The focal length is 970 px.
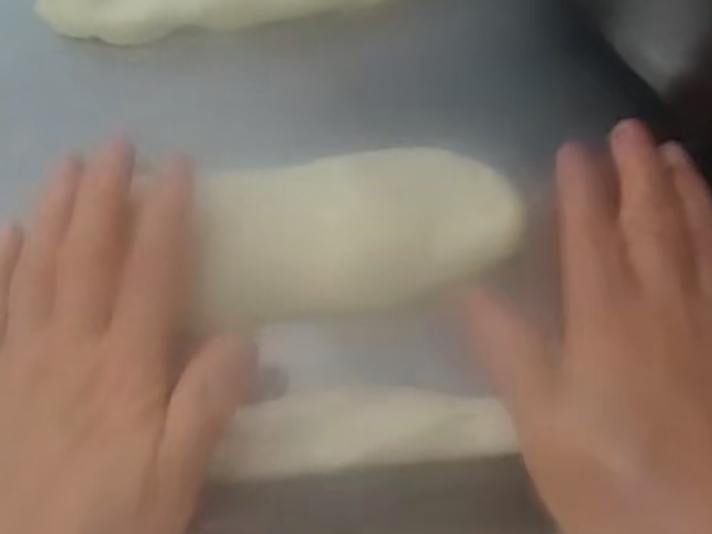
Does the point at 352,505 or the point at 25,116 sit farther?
the point at 25,116

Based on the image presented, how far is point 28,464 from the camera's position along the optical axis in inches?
11.05

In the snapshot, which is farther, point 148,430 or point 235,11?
point 235,11

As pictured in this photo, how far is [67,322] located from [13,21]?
14.3cm

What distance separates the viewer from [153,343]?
1.004ft

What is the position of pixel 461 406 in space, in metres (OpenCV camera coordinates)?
(0.034, 0.045, 0.327)

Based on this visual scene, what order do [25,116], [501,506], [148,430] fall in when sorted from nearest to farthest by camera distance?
[148,430]
[501,506]
[25,116]

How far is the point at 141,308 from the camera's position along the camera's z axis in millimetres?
311

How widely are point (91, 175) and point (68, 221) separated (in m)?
0.020

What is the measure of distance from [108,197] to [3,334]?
57 millimetres

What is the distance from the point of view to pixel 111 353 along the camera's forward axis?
303 millimetres

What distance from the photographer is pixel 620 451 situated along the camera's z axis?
28.6 cm

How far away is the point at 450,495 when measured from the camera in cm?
32.2

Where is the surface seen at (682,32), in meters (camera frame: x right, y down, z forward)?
(0.115, -0.083, 0.343)

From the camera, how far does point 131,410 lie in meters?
0.293

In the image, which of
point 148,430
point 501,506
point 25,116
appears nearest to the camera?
point 148,430

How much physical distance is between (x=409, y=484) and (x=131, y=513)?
0.092 meters

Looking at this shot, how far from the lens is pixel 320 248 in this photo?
1.089 ft

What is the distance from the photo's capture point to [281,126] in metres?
0.389

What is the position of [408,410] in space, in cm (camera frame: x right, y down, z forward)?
(1.7, 4.6, 32.6)

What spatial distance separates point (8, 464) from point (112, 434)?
0.030 meters

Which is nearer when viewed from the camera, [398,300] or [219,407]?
[219,407]

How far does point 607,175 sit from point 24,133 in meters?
0.219
